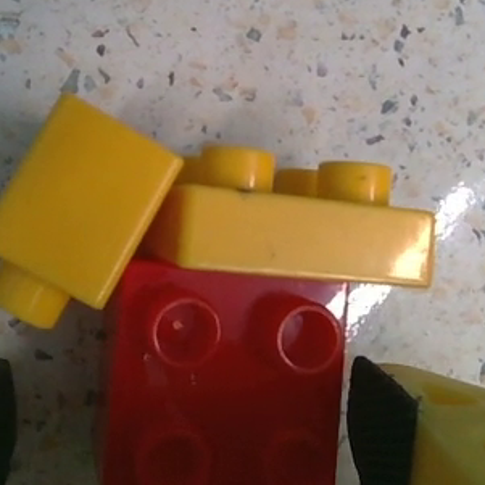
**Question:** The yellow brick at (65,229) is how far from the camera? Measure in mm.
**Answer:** 67 mm.

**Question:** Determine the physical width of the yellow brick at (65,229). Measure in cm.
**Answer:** 1.5 cm.

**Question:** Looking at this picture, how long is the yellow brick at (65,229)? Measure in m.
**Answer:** 0.024 m.

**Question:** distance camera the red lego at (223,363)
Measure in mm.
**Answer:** 79 mm.

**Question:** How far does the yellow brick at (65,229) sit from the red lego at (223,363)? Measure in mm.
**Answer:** 28 mm.

